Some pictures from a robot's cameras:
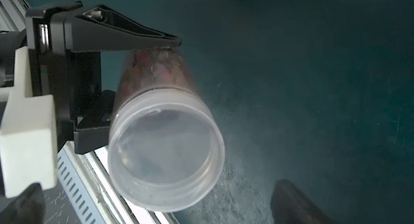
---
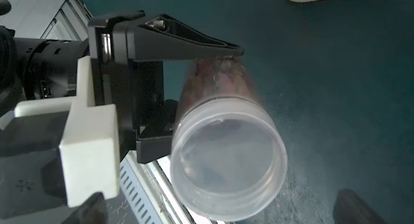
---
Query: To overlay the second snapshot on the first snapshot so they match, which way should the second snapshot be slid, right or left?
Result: Left.
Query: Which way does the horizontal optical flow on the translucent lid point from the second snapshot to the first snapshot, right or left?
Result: Left.
